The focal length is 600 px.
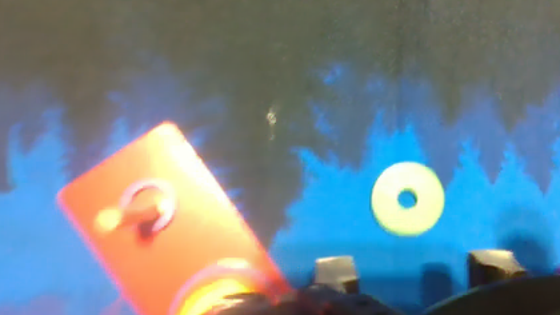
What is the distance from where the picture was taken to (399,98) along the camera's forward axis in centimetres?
28.4

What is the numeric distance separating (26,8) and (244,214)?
0.457ft

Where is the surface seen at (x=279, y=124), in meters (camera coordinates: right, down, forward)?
(0.000, -0.015, 0.283)

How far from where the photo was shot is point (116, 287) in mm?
279

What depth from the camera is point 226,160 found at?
28.2 cm

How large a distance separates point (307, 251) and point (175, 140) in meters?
0.079

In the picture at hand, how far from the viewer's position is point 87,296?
0.279m

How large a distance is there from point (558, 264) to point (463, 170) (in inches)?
2.45

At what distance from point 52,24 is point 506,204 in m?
0.228

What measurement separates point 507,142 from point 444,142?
1.19 inches

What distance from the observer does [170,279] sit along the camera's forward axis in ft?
0.900

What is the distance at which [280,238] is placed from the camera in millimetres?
281

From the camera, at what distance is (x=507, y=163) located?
28.3 centimetres

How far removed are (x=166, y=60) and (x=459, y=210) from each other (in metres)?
0.154

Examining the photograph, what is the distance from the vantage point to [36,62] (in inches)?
11.14

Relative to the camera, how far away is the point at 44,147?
0.281 meters

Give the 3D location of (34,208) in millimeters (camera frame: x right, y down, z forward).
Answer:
(-111, 23, 280)

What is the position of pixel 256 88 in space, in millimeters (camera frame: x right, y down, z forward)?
(-11, -32, 284)
